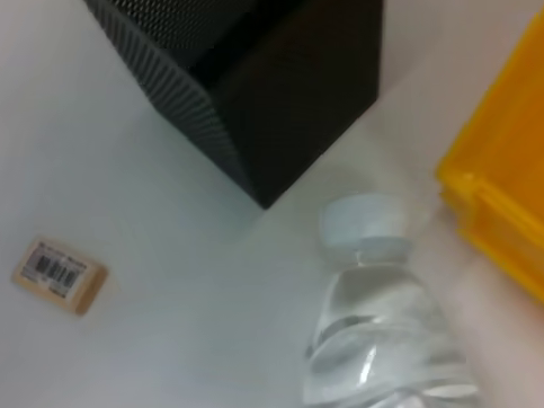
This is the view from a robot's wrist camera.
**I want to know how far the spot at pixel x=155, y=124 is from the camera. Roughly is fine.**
I'd say 0.30 metres.

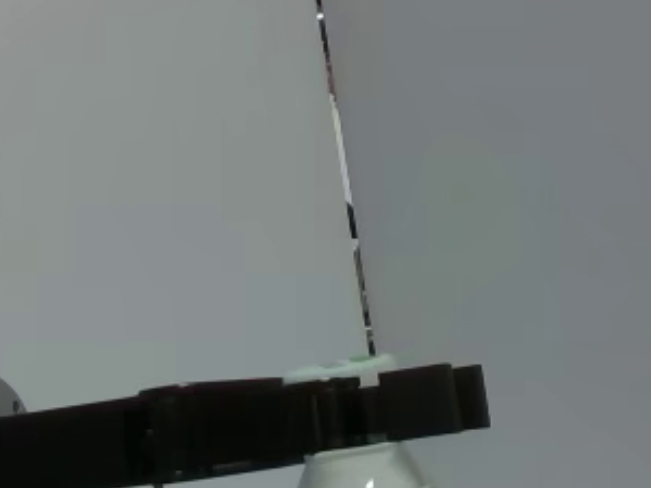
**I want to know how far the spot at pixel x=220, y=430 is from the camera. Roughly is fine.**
I'd say 0.34 metres.

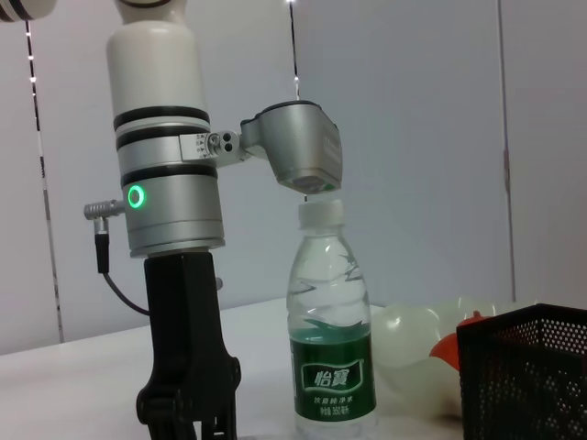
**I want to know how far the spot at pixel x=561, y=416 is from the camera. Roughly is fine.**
I'd say 0.24 metres.

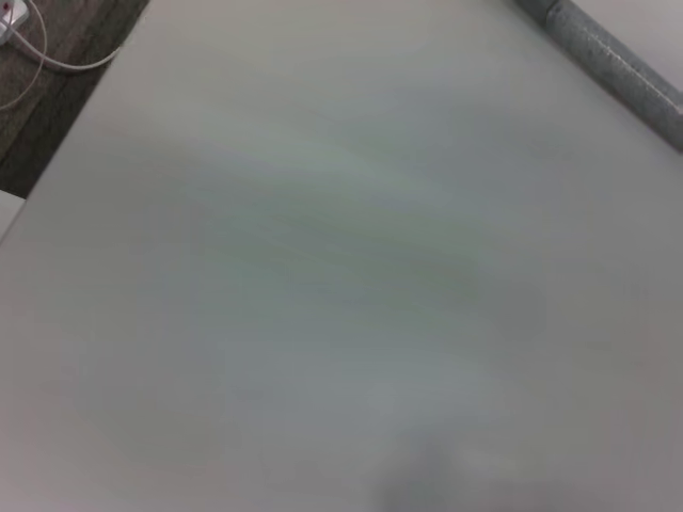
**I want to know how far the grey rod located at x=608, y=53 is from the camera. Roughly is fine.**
I'd say 0.26 metres.

